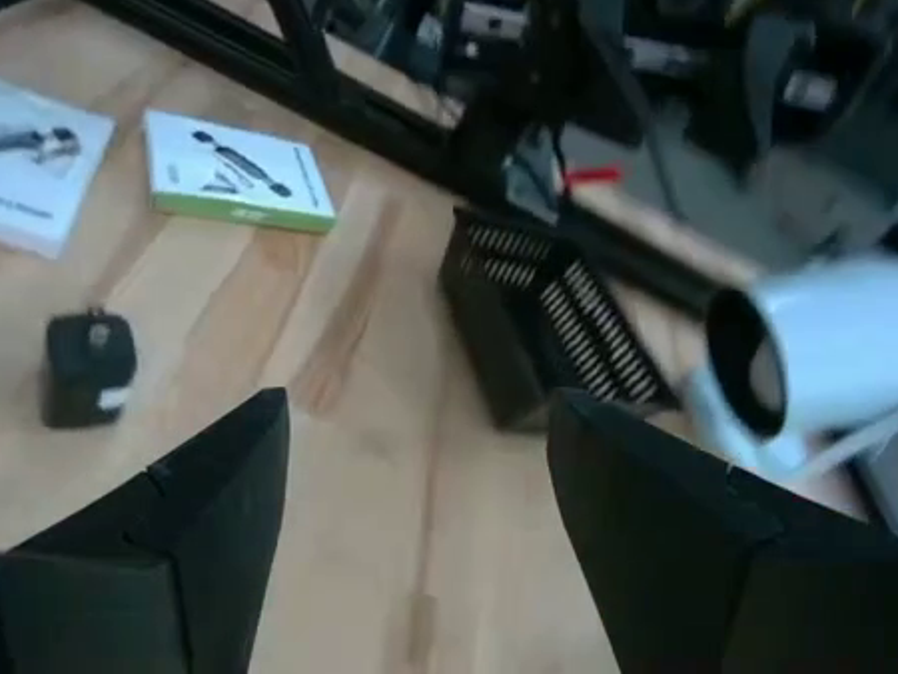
Input: How far forward is the small black cube at (94, 371), measured from the fingertips along where the gripper points?
A: 2.7 cm
B: 7.7 cm
C: 13.0 cm
D: 4.5 cm
Output: C: 13.0 cm
Input: Do you know how far the fingertips are from the white cylindrical roll at (853, 347)?
A: 38.3 cm
B: 13.4 cm
C: 65.0 cm
D: 22.6 cm
Output: A: 38.3 cm
Input: distance left right from fingers to the small black cube at (94, 371)?
A: left by 11.6 cm
B: right by 11.6 cm
Output: A: left by 11.6 cm
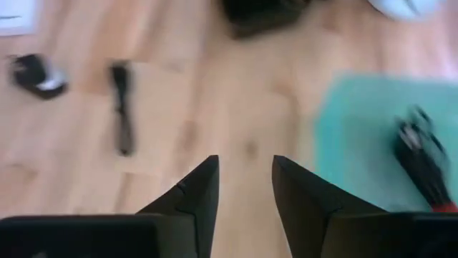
Input: How far forward is the thin black clip at (123, 107), measured from the fingertips along where the gripper points?
A: 15.3 cm
B: 9.5 cm
Output: A: 15.3 cm
Input: Do you know how far the fingertips are from the dark cube at (32, 73)?
A: 13.1 cm
B: 24.9 cm
Output: B: 24.9 cm
Input: distance left right from fingers to the thin black clip at (123, 107)?
A: right by 12.6 cm
B: left by 12.6 cm
Output: B: left by 12.6 cm
